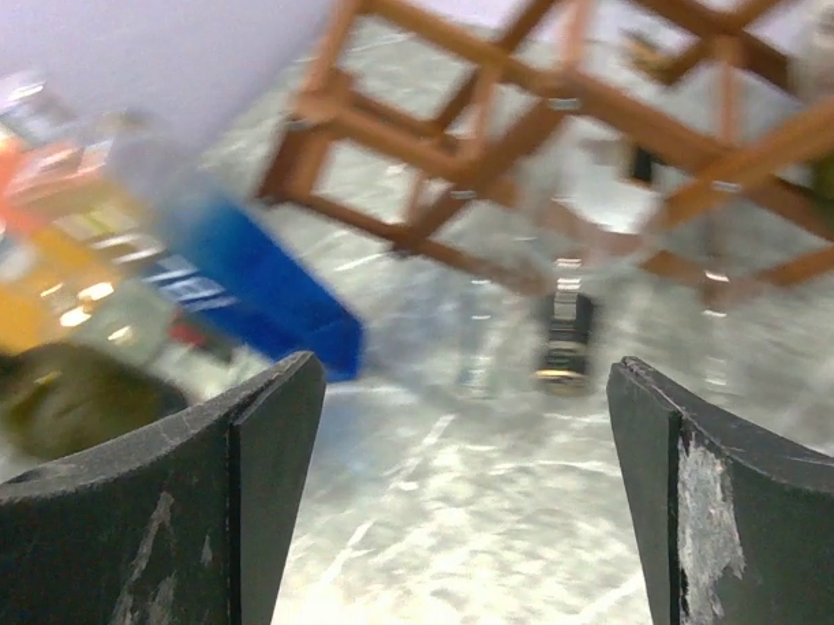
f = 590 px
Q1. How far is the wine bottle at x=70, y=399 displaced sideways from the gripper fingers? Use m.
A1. Left 0.232 m

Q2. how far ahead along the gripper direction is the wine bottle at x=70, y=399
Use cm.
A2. 8.6 cm

